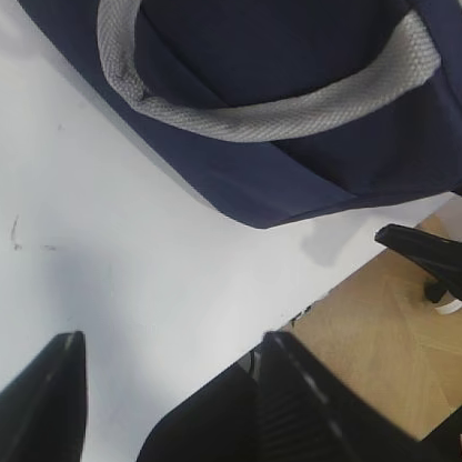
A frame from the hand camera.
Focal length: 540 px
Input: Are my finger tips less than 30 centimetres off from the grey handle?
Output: yes
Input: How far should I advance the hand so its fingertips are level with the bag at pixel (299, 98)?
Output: 11.3 centimetres
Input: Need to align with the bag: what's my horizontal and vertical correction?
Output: right: 4.9 centimetres and up: 4.4 centimetres
